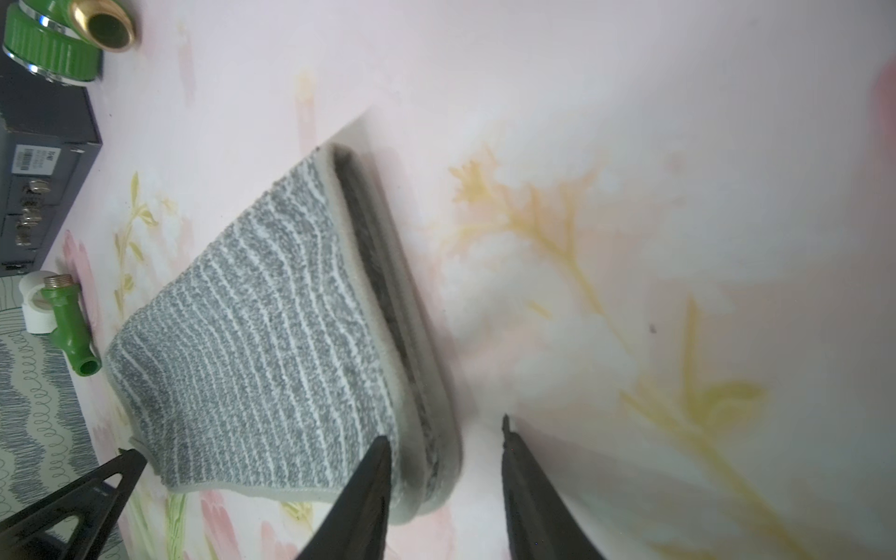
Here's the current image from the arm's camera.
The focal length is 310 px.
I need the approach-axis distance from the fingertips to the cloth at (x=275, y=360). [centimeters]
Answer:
5
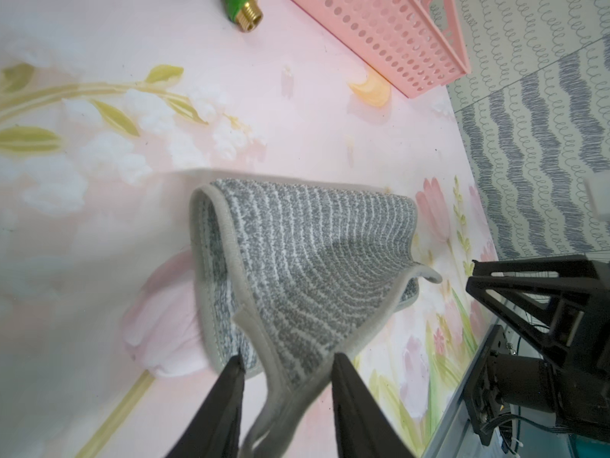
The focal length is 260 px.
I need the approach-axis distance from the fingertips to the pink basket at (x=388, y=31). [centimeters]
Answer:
31
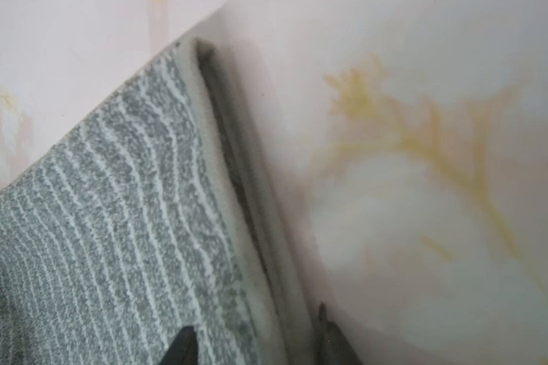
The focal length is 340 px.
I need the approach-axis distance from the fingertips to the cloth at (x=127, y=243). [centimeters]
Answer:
4
